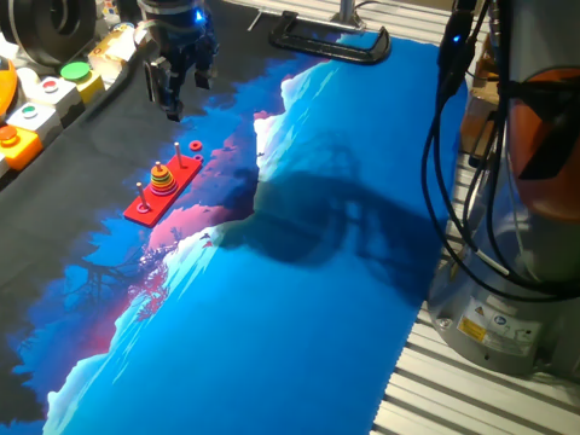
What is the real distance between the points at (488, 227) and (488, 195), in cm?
4.6
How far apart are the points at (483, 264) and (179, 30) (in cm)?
48.7
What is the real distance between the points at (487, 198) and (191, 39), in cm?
43.7
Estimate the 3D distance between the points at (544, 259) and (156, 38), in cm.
55.8
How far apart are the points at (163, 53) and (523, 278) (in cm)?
53.8
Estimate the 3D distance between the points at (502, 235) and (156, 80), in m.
0.484
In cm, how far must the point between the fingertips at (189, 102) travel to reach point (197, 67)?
5.5
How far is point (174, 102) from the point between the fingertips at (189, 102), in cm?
6.0
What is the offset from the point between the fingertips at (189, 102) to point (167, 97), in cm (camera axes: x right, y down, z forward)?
-1.9, 1.0, -8.0
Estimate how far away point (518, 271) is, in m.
0.663
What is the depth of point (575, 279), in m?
0.656
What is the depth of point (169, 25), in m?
0.713
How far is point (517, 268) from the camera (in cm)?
66.3
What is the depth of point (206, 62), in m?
0.829
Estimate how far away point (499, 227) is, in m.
0.683
